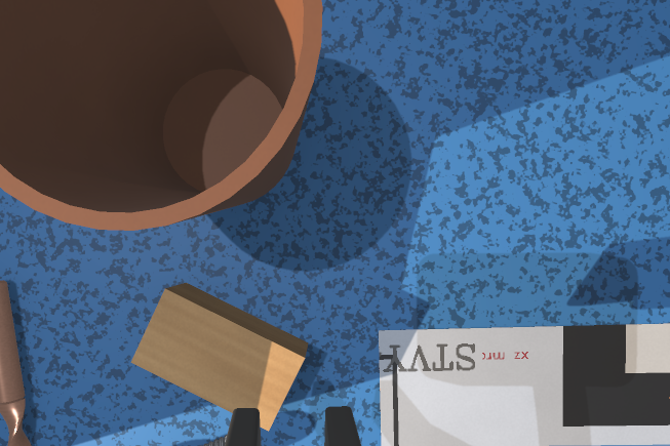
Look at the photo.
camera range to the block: 15.2 centimetres
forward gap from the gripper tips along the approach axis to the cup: 5.9 centimetres
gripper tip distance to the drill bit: 11.1 centimetres
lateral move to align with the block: left by 2.2 centimetres
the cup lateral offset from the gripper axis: left by 4.6 centimetres
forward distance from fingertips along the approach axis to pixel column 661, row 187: 6.3 centimetres
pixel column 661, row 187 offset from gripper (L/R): right by 11.9 centimetres
